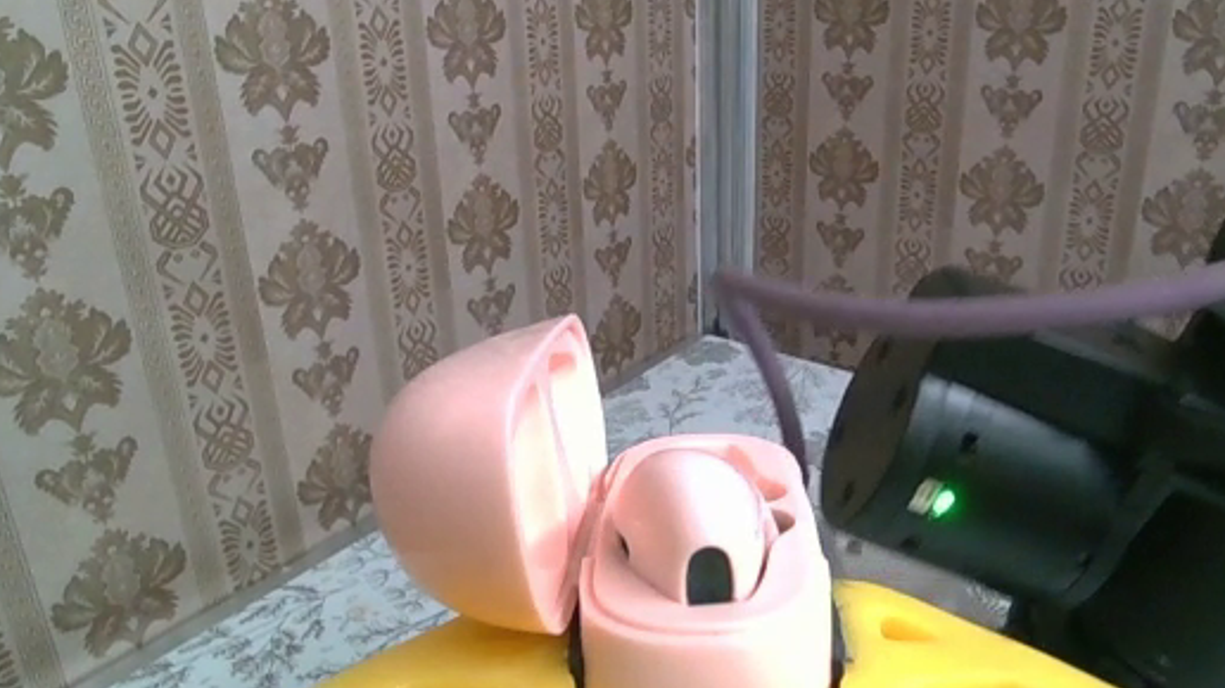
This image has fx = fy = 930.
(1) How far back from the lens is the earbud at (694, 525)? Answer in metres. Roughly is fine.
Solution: 0.07 m
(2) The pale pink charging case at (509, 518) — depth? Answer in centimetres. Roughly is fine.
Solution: 7 cm
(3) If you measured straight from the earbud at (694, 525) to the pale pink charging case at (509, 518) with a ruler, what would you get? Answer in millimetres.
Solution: 14 mm
